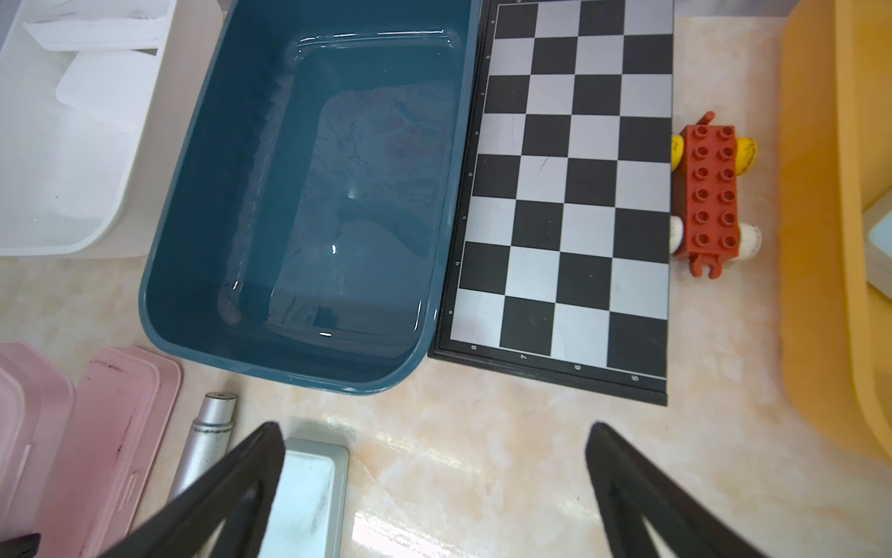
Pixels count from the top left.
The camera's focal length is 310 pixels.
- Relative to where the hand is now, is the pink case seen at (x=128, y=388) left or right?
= left
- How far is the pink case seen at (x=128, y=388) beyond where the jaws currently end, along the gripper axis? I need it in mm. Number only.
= 144
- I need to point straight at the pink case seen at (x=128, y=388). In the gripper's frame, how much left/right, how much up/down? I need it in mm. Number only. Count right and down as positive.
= [-283, 132]
